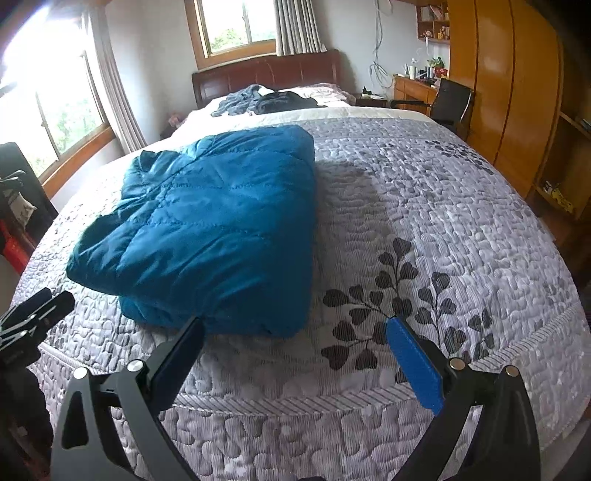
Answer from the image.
> Who's closer to the camera, the surface at 349,70 or the surface at 304,195? Tell me briefly.
The surface at 304,195.
> Depth to the surface at 405,298, please. Tell me briefly.
About 0.22 m.
> Estimate how far from the lens the surface at 260,82 is. Tell me briefly.
2.14 m, roughly.
